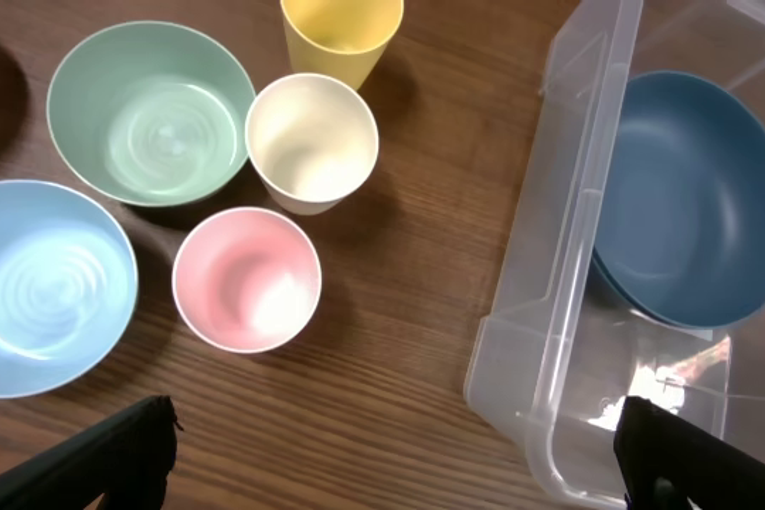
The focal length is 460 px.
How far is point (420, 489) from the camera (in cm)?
33.1
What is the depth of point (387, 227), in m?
0.35
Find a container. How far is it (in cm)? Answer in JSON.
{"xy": [565, 339], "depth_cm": 22.7}
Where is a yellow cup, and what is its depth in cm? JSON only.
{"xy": [339, 30], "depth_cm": 35.3}
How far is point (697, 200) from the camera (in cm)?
40.4
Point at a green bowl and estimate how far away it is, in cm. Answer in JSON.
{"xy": [150, 89], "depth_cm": 32.2}
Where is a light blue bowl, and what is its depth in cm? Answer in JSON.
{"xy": [40, 264], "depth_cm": 29.2}
